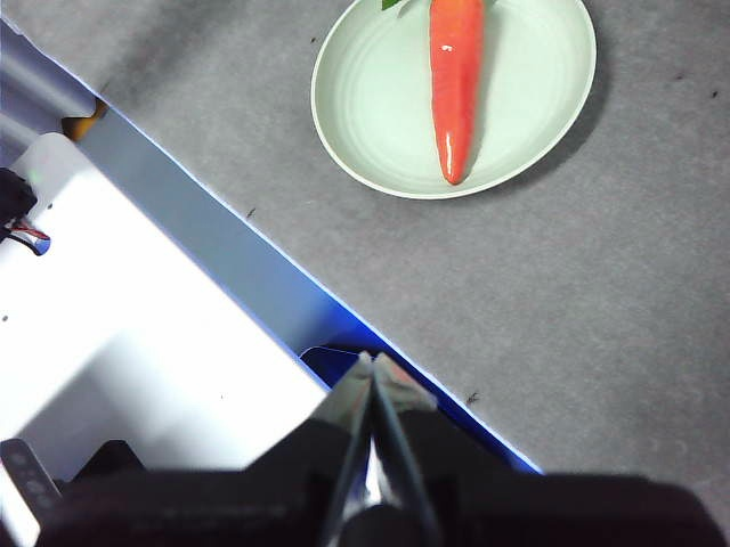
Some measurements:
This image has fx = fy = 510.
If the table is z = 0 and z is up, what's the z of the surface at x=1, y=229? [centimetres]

~1.6cm.

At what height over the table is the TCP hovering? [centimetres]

~20.1cm.

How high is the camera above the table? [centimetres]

~33.2cm.

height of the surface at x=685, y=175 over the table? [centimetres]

~0.0cm.

